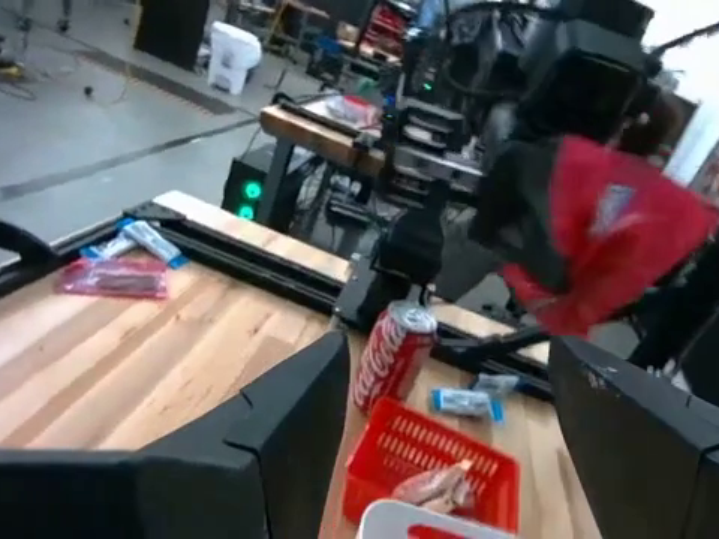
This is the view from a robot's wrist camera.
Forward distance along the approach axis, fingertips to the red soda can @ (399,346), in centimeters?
33.9 cm or so.
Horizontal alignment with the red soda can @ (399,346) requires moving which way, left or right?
Left for the red soda can @ (399,346).
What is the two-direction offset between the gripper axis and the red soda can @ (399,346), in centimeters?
It's 2.3 cm left and 18.0 cm down.
